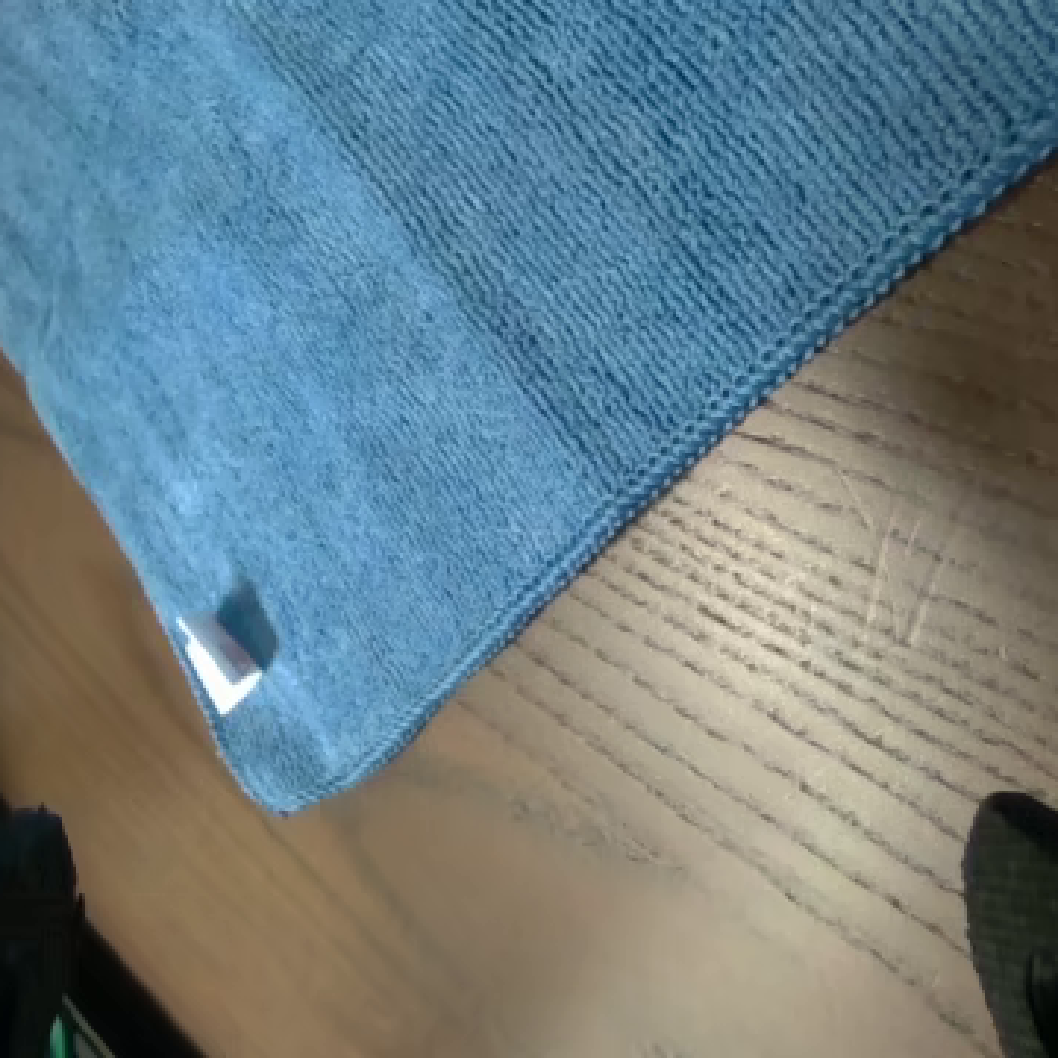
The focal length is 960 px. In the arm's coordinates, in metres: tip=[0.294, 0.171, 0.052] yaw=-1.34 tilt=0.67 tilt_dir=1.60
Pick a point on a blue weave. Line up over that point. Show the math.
Blue weave: pixel (401, 254)
Going straight down, the gripper lands at: (767, 655)
Error right in the picture: about -0.069 m
Error up in the picture: about 0.057 m
Picture right, in the arm's axes = (cos(yaw), sin(yaw)) = (cos(-1.34), sin(-1.34)) = (0.229, -0.973)
Picture up, in the arm's axes = (-sin(yaw), cos(yaw)) = (0.973, 0.229)
Move = error right * picture right + error up * picture up = -0.069 * (0.229, -0.973) + 0.057 * (0.973, 0.229) = (0.040, 0.080) m
Target = tip + move = (0.294, 0.171) + (0.040, 0.080) = (0.334, 0.251) m
Distance to move = sqrt(0.040^2 + 0.080^2) = 0.089 m
Lined up before moving (within 0.02 m)? 0.089 >= 0.02, so no
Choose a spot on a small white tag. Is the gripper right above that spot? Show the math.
Small white tag: pixel (224, 665)
Going straight down, the gripper lands at: (767, 655)
Error right in the picture: about -0.137 m
Error up in the picture: about -0.043 m
Picture right, in the arm's axes = (cos(yaw), sin(yaw)) = (cos(-1.34), sin(-1.34)) = (0.229, -0.973)
Picture up, in the arm's axes = (-sin(yaw), cos(yaw)) = (0.973, 0.229)
Move = error right * picture right + error up * picture up = -0.137 * (0.229, -0.973) + (-0.043) * (0.973, 0.229) = (-0.073, 0.123) m
Target = tip + move = (0.294, 0.171) + (-0.073, 0.123) = (0.221, 0.294) m
Distance to move = sqrt((-0.073)^2 + 0.123^2) = 0.143 m
Lined up (within 0.02 m)? 0.143 >= 0.02, so no
